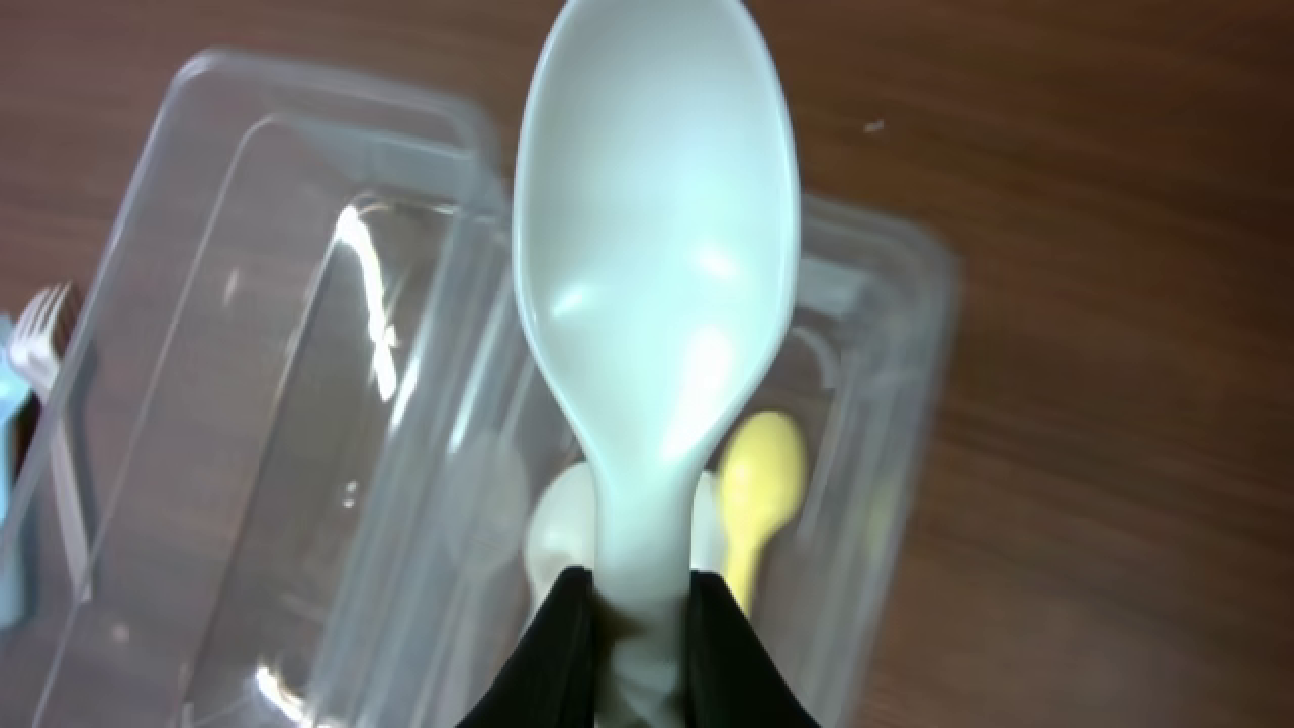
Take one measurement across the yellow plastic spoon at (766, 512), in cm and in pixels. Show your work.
Physical size: about 3.0 cm
Edges: (720, 512), (793, 512)
Size in the image = 793 - 720 = 73 px
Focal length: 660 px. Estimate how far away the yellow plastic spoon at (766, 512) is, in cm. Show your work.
Distance = focal length * physical size / size in the image = 660 * 3.0 / 73 = 27.1 cm
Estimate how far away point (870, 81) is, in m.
0.303
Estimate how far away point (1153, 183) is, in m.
0.279
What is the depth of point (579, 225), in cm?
10.7
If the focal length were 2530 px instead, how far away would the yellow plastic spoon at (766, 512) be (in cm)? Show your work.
Distance = focal length * physical size / size in the image = 2530 * 3.0 / 73 = 104.0 cm
